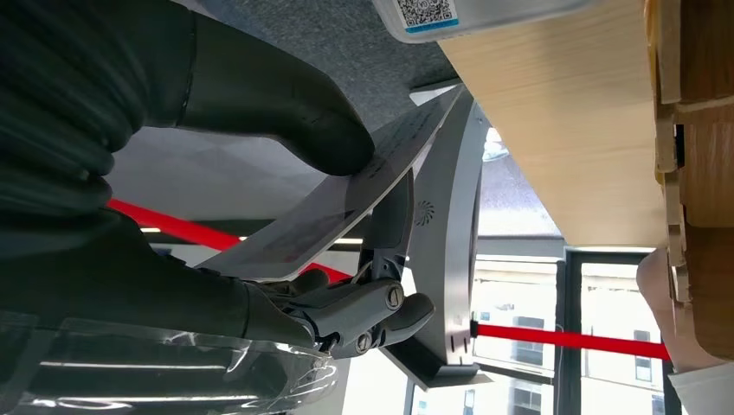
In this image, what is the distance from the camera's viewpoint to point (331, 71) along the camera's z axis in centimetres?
144.2

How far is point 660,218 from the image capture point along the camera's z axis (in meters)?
0.40

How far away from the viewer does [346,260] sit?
3404 millimetres

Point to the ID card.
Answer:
(346,203)

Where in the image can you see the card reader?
(472, 15)

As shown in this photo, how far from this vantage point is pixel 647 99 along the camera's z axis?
22.5 cm
